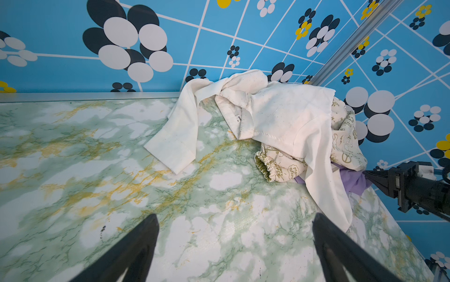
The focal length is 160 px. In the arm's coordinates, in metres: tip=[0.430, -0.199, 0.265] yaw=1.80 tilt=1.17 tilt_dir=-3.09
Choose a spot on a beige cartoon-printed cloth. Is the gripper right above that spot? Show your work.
Beige cartoon-printed cloth: at (280, 167)
Spot straight below the gripper: (176, 250)
Gap right in the image ≈ 0.234 m
Gap up in the image ≈ 0.175 m
Image right, in the arm's axes = (cos(yaw), sin(yaw)) = (cos(1.80), sin(1.80)) = (-0.227, 0.974)
Image up, in the arm's axes = (-sin(yaw), cos(yaw)) = (-0.974, -0.227)
Move = gap right * image right + gap up * image up = 0.234 * (-0.227, 0.974) + 0.175 * (-0.974, -0.227) = (-0.224, 0.188) m
Target = tip + move = (0.430, -0.199) + (-0.224, 0.188) = (0.206, -0.011) m
Length of the move = sqrt((-0.224)^2 + 0.188^2) = 0.292 m
Lined up (within 0.02 m)? 0.292 >= 0.02, so no
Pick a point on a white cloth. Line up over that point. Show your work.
White cloth: at (283, 115)
Spot straight below the gripper: (176, 250)
Gap right in the image ≈ 0.215 m
Gap up in the image ≈ 0.285 m
Image right, in the arm's axes = (cos(yaw), sin(yaw)) = (cos(1.80), sin(1.80)) = (-0.227, 0.974)
Image up, in the arm's axes = (-sin(yaw), cos(yaw)) = (-0.974, -0.227)
Move = gap right * image right + gap up * image up = 0.215 * (-0.227, 0.974) + 0.285 * (-0.974, -0.227) = (-0.326, 0.145) m
Target = tip + move = (0.430, -0.199) + (-0.326, 0.145) = (0.104, -0.054) m
Length of the move = sqrt((-0.326)^2 + 0.145^2) = 0.357 m
Lined up to begin with (within 0.02 m)? 0.357 >= 0.02, so no
